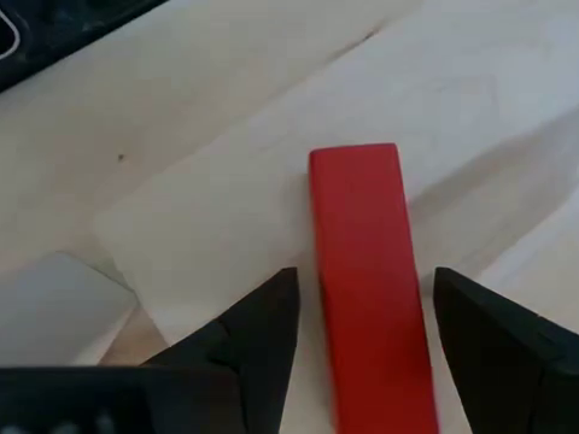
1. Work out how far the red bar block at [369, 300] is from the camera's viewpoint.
9.3 centimetres
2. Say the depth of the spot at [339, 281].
9.4 centimetres
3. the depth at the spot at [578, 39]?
11.7 centimetres
